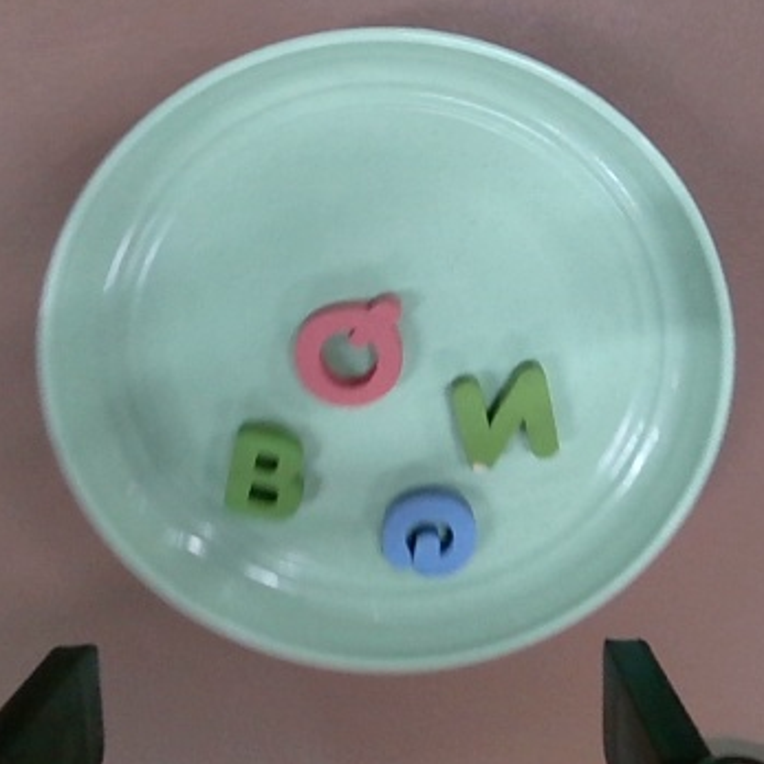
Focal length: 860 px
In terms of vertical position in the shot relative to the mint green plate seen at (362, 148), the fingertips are further down.
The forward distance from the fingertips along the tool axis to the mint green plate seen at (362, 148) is 8.6 cm.
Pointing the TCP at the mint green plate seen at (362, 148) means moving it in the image up.
